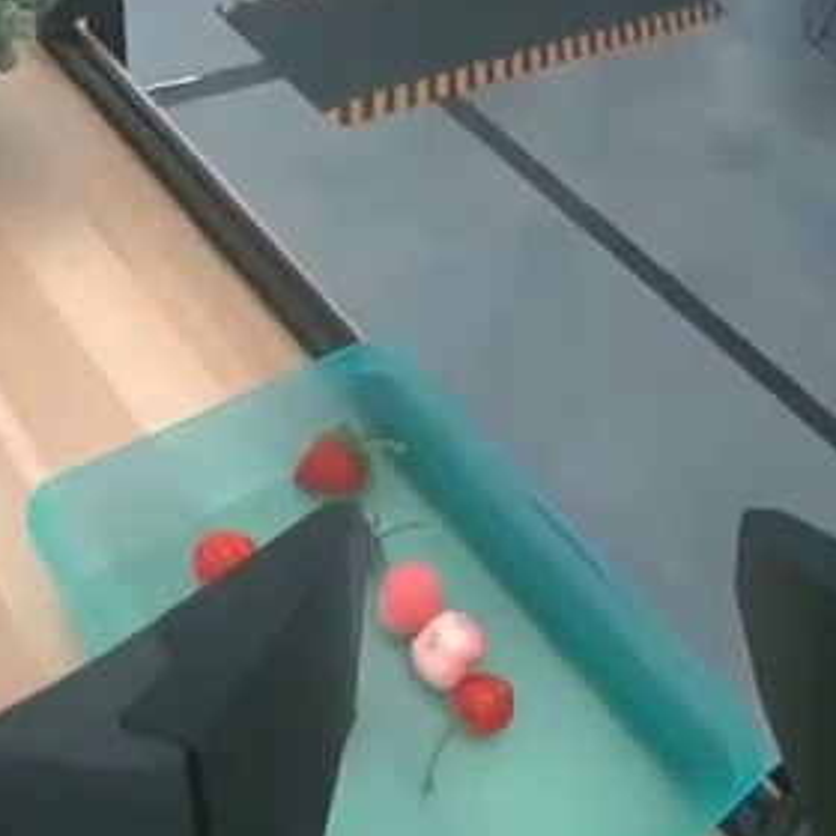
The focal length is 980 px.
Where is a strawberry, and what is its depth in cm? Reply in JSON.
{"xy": [329, 470], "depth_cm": 46.9}
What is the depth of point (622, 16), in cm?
291.7
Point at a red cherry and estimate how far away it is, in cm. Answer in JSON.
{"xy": [482, 694], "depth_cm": 41.5}
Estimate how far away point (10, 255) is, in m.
0.53
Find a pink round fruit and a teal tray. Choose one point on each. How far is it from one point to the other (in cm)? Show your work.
Pink round fruit: pixel (449, 646), depth ≈ 41.6 cm
Teal tray: pixel (574, 804), depth ≈ 40.8 cm
Offset across the image ≈ 8.4 cm
Depth offset = 41.6 − 40.8 = 0.8 cm
Distance = √(offset across the image² + depth offset²) = √(8.4² + 0.8²) = 8.4 cm
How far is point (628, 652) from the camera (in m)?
0.42
